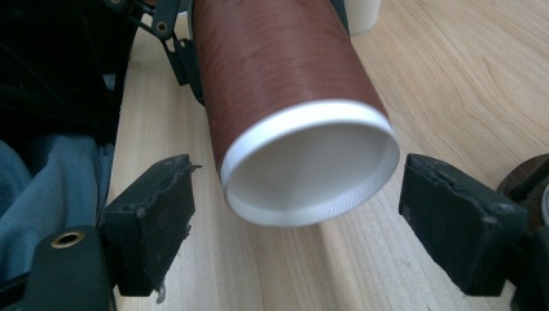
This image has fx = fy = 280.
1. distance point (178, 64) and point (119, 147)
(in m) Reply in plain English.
0.160 m
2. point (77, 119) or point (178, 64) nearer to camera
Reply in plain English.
It's point (178, 64).
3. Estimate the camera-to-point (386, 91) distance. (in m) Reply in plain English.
I'd say 0.250 m.
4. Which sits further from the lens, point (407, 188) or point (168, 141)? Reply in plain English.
Point (168, 141) lies farther out.
